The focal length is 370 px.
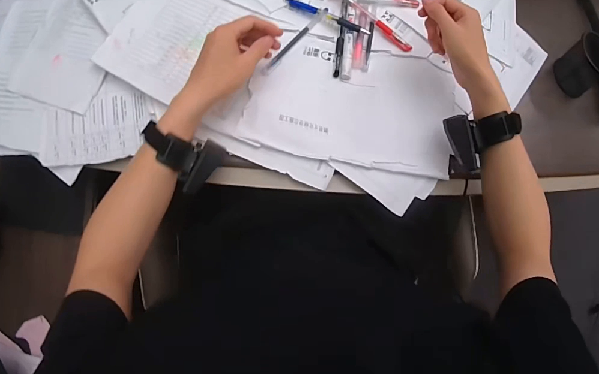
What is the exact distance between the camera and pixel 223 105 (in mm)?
473

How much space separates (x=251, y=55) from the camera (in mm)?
419

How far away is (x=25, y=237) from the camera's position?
0.529 m

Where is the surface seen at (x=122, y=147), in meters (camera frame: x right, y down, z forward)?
(-0.243, -0.047, 0.463)

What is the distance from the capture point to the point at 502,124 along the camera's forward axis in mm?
388

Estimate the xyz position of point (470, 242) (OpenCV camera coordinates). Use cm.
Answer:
(29.7, 10.7, 59.2)

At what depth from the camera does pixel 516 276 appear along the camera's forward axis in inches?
14.02

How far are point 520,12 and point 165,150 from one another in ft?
2.096

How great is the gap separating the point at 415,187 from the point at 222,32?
31.5 cm

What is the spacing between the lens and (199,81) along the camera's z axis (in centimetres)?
39.1

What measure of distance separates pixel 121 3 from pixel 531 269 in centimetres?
67.8

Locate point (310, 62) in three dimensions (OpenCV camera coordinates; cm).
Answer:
(1.7, -17.4, 49.7)

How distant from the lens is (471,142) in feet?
1.373

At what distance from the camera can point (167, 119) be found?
0.381 metres

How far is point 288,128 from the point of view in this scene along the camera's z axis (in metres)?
0.476

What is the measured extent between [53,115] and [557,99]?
2.706 feet
